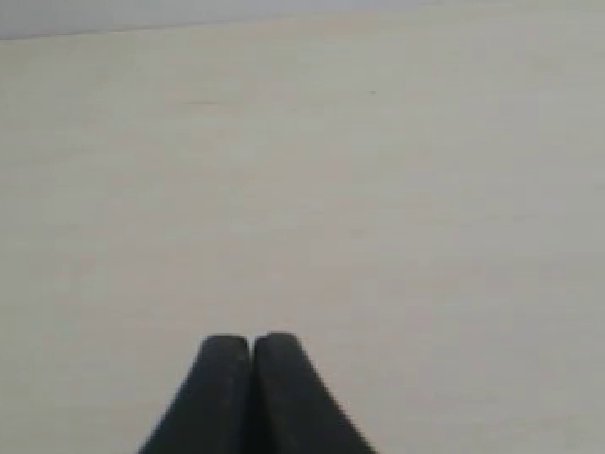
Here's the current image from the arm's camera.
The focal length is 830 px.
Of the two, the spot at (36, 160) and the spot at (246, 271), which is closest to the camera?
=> The spot at (246, 271).
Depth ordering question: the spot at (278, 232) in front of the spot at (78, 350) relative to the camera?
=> Nope.
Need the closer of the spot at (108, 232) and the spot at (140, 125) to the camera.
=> The spot at (108, 232).
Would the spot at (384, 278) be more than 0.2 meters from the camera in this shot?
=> Yep.
